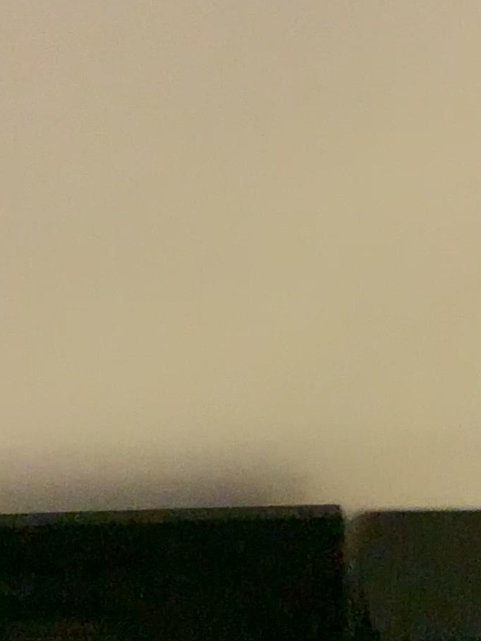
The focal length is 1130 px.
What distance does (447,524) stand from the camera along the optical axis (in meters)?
1.15

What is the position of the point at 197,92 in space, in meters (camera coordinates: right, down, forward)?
(-0.04, -0.20, 1.00)

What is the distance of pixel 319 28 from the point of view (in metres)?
0.97

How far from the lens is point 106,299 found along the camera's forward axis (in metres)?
1.09

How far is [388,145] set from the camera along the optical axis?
1011mm

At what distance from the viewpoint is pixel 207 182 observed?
3.40 feet

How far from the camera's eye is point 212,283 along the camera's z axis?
1.08 metres

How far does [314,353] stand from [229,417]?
0.11 meters

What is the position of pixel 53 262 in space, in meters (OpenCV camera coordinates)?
(-0.18, -0.05, 1.08)

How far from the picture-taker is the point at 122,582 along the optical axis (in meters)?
1.09

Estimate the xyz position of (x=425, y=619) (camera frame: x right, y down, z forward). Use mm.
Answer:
(189, 304, 1145)

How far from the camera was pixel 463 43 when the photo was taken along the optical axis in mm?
972

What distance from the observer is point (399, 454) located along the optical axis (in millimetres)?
1140
